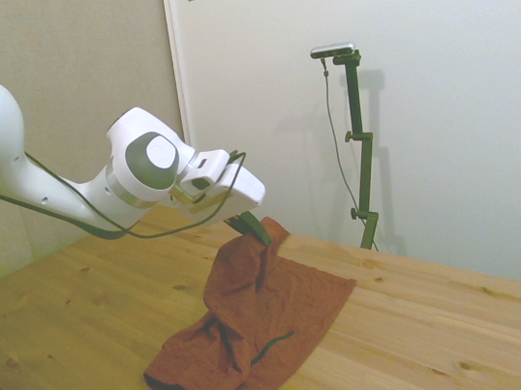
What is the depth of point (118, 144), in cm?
56.3
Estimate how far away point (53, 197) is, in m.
0.535
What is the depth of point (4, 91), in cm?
42.8
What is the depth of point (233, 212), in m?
0.658
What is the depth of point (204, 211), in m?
0.698
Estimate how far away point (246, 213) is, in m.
0.681
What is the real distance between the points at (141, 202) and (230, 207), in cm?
16.7
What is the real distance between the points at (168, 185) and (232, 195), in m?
0.119
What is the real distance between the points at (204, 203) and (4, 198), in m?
0.317
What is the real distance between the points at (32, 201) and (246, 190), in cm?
30.6
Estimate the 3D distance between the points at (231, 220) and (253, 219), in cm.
3.8
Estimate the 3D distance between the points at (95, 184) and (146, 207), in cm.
8.4
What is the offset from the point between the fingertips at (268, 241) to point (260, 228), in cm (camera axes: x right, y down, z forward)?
-1.6, -2.6, -1.6
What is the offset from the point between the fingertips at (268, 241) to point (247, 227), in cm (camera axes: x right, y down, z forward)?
-4.2, -2.9, -2.4
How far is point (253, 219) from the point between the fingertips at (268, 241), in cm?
6.0
